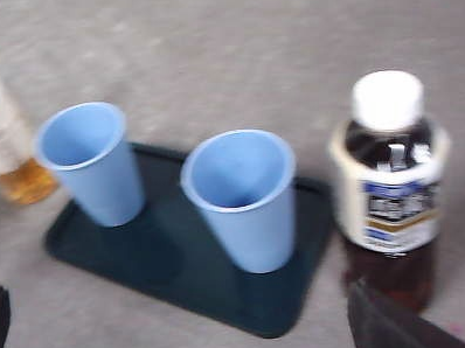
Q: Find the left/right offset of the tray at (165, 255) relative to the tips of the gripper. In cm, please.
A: left by 1.3
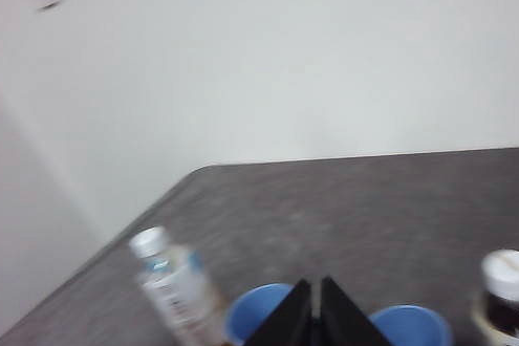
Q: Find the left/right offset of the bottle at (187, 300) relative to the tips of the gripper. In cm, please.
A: left by 13.7
